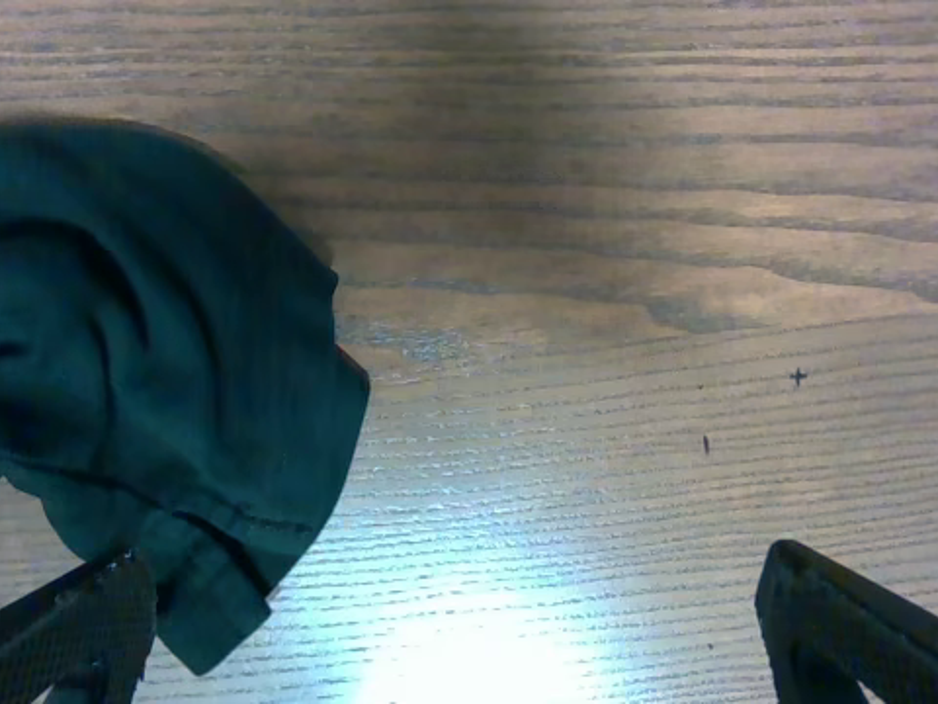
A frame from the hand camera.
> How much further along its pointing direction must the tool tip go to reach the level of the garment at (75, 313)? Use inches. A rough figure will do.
Still 3in.
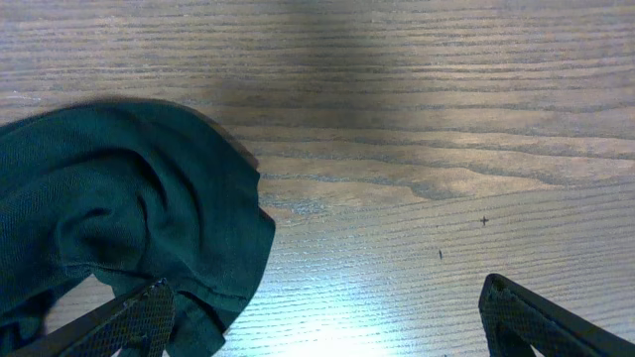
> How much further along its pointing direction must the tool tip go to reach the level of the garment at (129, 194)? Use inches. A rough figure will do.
Still 3in.
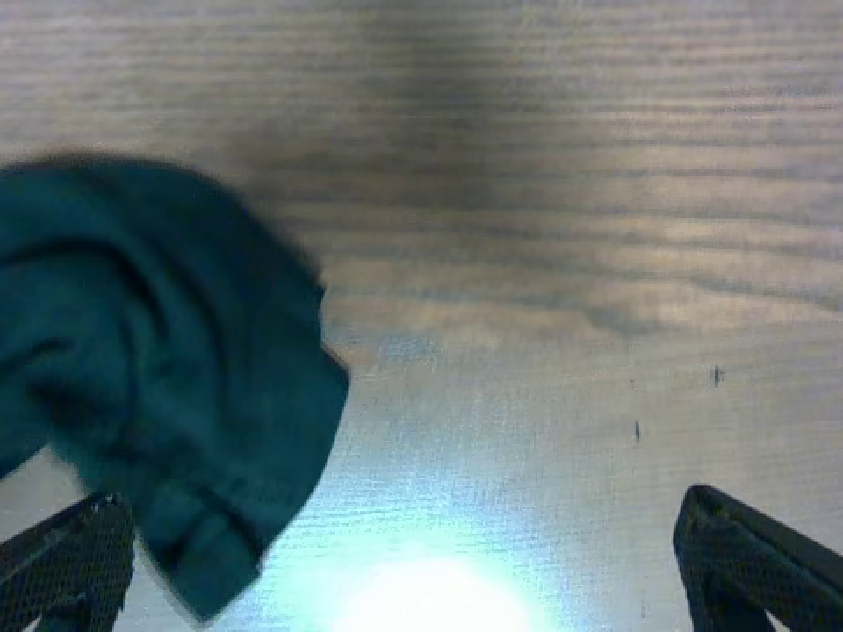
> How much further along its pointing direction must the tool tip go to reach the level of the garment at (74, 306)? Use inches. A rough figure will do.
Still 4in.
